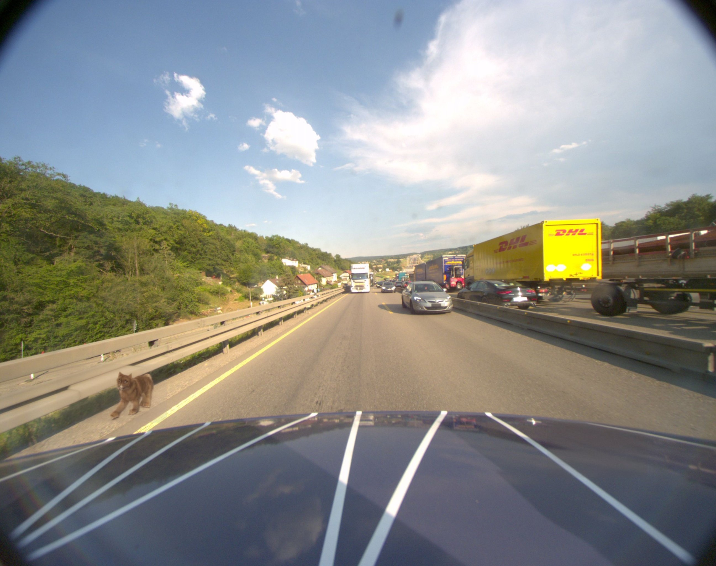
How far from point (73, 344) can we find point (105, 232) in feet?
72.7

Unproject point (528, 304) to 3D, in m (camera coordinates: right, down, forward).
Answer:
(6.70, 0.72, 9.94)

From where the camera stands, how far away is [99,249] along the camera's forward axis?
43.1m

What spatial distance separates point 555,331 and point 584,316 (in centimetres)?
496

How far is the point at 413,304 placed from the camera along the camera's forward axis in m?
11.4

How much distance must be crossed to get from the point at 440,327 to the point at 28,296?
43502 mm

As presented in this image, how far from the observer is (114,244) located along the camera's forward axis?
4676 centimetres

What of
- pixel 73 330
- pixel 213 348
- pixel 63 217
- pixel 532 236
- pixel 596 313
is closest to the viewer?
pixel 213 348

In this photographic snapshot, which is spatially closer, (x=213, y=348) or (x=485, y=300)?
(x=213, y=348)

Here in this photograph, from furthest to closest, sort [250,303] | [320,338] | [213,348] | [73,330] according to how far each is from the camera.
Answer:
[250,303], [73,330], [320,338], [213,348]

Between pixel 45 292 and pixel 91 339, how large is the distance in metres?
7.41

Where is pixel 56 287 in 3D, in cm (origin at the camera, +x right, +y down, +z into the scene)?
(-3615, 16, 3003)

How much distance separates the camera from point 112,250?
4834 centimetres

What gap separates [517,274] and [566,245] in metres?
2.61

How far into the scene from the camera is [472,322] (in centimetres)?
921

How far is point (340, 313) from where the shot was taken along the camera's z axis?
1345cm

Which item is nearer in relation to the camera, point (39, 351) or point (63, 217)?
point (39, 351)

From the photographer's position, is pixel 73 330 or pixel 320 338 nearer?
pixel 320 338

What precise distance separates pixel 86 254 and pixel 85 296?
14431 millimetres

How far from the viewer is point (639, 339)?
600cm

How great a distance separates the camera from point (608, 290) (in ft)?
28.3

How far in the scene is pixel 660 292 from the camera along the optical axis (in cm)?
873

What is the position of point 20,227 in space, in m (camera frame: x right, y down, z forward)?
(-49.28, -8.50, 36.56)
